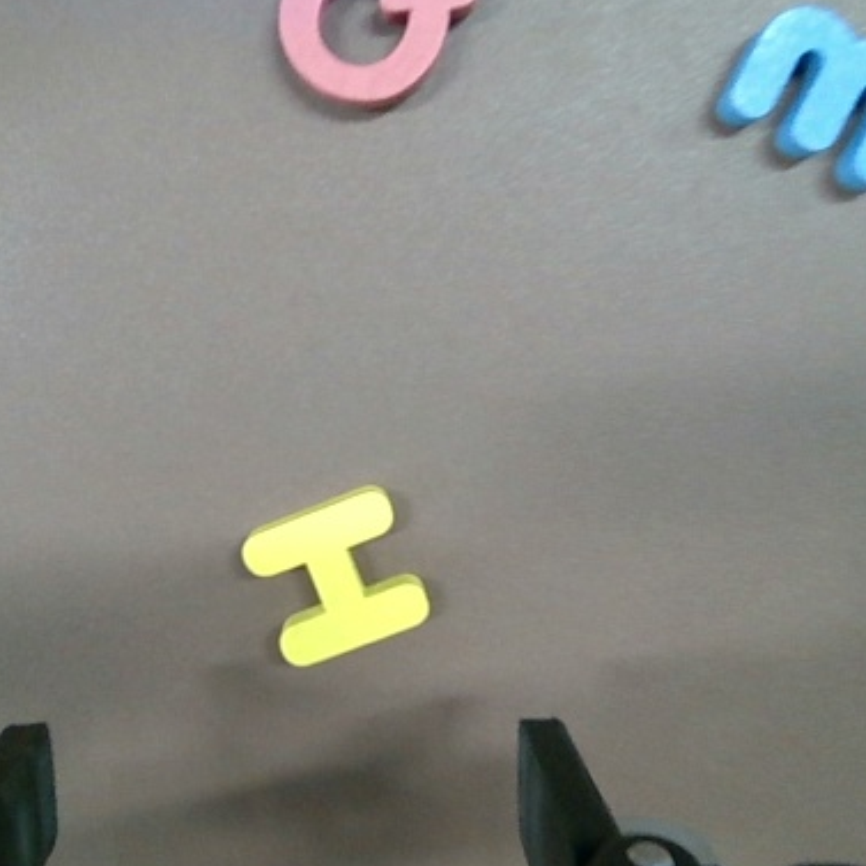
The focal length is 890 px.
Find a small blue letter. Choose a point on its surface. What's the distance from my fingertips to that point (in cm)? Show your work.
Where the fingertips would meet: pixel (286, 740), depth ≈ 16.4 cm
Small blue letter: pixel (853, 70), depth ≈ 17.1 cm
Forward = object depth - fingertip depth = 17.1 - 16.4 = 0.7 cm
Right of the fingertips ≈ 11.0 cm
Down from the fingertips ≈ -12.7 cm
Distance = sqrt(forward^2 + right^2 + down^2) = sqrt(0.7^2 + 11.0^2 + (-12.7)^2) = 16.8 cm
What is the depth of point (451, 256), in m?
0.184
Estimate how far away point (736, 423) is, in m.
0.185
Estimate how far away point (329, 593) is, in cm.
18.4
